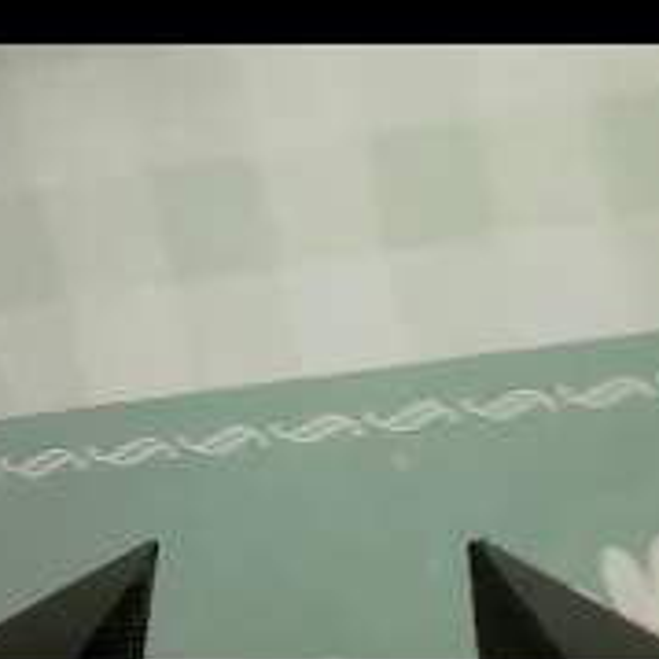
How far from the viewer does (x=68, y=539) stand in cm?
31.7

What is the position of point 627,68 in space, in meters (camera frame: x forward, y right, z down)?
(0.304, 0.103, -0.090)

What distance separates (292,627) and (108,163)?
0.186 m

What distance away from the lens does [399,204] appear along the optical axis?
1.006 feet

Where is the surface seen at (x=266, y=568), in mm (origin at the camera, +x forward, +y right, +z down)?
(314, -24, 91)

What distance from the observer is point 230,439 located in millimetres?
312

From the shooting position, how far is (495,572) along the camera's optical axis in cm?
17.4

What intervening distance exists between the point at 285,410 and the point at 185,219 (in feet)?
0.258

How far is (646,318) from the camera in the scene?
30.8 cm

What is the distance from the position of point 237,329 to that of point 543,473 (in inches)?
4.89

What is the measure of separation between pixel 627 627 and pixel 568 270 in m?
0.183

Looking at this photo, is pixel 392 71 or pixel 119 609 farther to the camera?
pixel 392 71

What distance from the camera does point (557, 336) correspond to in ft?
1.012

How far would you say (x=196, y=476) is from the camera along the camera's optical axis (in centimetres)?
31.4

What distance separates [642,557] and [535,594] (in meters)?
0.173

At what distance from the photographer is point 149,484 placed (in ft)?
1.031

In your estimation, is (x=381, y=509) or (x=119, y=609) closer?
(x=119, y=609)

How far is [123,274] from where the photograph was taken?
31.0cm

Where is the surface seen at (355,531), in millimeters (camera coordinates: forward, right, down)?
(312, 10, 76)

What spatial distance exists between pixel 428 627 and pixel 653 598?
0.275 feet
